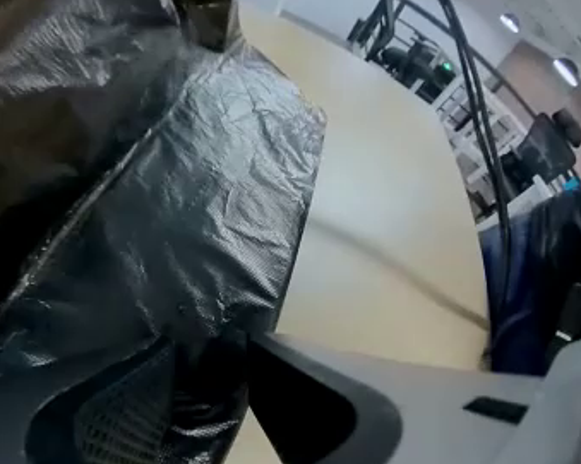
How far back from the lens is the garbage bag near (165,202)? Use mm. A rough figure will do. About 114 millimeters.
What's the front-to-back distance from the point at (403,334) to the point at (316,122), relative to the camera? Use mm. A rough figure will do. The point at (316,122) is 51 millimeters farther back.
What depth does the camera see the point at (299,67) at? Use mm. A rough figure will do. Somewhere near 281 millimeters.
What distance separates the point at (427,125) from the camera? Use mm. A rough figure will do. Estimated at 379 millimeters.
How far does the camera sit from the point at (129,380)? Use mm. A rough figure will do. Close to 60 millimeters.
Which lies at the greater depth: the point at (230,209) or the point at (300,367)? The point at (230,209), I'd say.
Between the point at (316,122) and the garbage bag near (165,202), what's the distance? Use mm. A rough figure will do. 154 millimeters or so.
